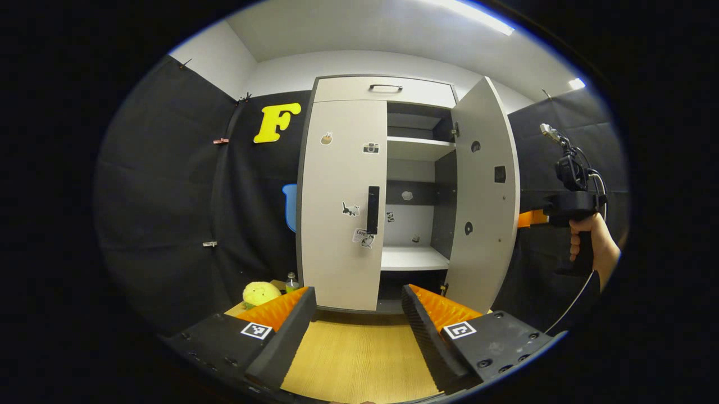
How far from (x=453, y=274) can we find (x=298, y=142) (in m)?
1.00

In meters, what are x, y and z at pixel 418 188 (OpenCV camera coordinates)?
(0.274, -0.085, 0.780)

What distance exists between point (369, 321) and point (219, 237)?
98.4 centimetres

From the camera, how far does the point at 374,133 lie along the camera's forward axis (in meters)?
0.50

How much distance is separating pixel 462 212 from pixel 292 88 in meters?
1.29

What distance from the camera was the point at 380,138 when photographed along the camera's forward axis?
0.50 metres

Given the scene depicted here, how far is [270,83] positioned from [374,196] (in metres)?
1.31

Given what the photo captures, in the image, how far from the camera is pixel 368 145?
0.51 metres

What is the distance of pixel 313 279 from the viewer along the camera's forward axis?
54.3cm

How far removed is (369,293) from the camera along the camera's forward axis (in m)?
0.53

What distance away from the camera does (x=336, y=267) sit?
1.749ft

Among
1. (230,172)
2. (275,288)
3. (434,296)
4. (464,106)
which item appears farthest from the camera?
(230,172)

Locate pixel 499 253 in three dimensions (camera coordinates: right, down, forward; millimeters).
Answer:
(288, 114, 270)

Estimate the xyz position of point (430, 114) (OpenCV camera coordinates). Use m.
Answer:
(0.272, -0.388, 0.560)

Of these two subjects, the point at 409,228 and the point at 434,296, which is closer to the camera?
the point at 434,296

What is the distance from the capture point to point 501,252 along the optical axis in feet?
0.86

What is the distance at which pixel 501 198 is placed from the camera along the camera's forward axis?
0.28 meters

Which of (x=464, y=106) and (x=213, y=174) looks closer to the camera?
(x=464, y=106)

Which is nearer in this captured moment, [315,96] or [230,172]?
[315,96]

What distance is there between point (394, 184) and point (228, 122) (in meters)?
1.16

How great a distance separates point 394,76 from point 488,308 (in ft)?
2.83

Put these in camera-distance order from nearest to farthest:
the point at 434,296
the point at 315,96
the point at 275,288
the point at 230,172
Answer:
the point at 434,296, the point at 315,96, the point at 275,288, the point at 230,172

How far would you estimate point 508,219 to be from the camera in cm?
25.6
